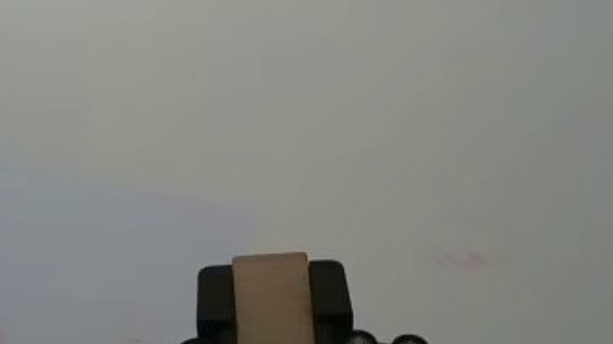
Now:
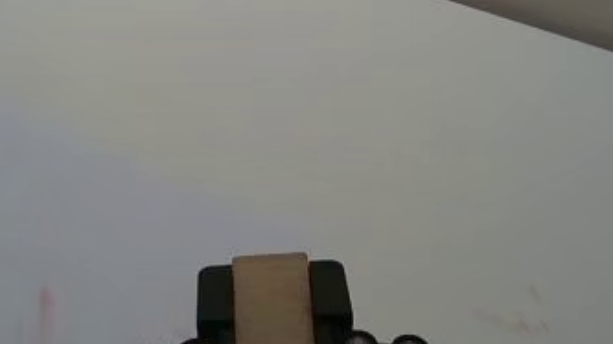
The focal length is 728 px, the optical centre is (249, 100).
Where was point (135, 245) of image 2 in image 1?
[80, 259]
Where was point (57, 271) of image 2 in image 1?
[4, 302]
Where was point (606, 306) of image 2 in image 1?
[564, 228]
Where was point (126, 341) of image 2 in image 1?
out of view
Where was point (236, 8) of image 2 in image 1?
out of view
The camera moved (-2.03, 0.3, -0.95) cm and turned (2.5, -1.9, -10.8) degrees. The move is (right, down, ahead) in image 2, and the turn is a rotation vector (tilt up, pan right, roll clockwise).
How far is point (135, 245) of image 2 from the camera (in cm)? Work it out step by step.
Same point in image 1: (80, 259)
Lens distortion: small
With the camera's turn undone = (80, 259) rotated by (-2.5, 1.9, 10.8) degrees = (74, 259)
Disparity in x = 74 - 135 = -61 px
Pixels from centre = 74 - 249 = -175 px
Depth = (focal length * move right - pixels from centre * move ahead) / disparity = (728 * (-2.03) - (-175) * (-0.95)) / (-61) = (-1477.84 - 166.25) / (-61) = -1644.09 / (-61) = 27.0 cm
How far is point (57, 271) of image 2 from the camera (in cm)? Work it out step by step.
Same point in image 1: (4, 302)
Lens distortion: small
With the camera's turn undone = (4, 302) rotated by (-2.5, 1.9, 10.8) degrees = (-9, 286)
Disparity in x = -9 - 57 = -66 px
Pixels from centre = -9 - 249 = -258 px
Depth = (focal length * move right - pixels from centre * move ahead) / disparity = (728 * (-2.03) - (-258) * (-0.95)) / (-66) = (-1477.84 - 245.1) / (-66) = -1722.94 / (-66) = 26.1 cm
